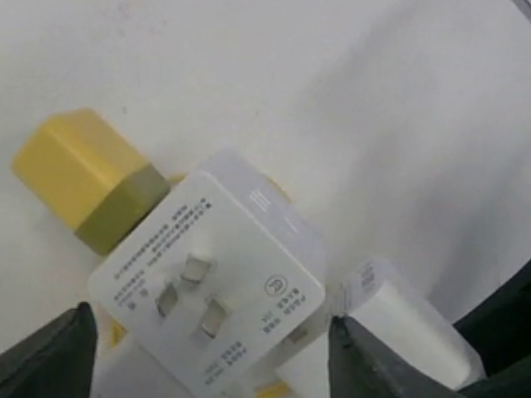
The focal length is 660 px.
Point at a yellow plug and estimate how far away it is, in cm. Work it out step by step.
Position in the image: (95, 181)
Opposite edges: (40, 126), (138, 224)
Apparent size = sqrt((138 - 40)^2 + (224 - 126)^2) = 139 px
Physical size ≈ 4.6 cm
Depth = focal length * physical size / apparent size = 660 * 4.6 / 139 = 21.8 cm
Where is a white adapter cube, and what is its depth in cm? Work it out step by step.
Position in the image: (218, 274)
Opposite edges: (146, 347), (291, 203)
Apparent size = sqrt((291 - 146)^2 + (347 - 203)^2) = 204 px
Physical size ≈ 7.2 cm
Depth = focal length * physical size / apparent size = 660 * 7.2 / 204 = 23.3 cm
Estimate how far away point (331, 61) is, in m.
0.41
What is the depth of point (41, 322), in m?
0.28
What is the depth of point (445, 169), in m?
0.42
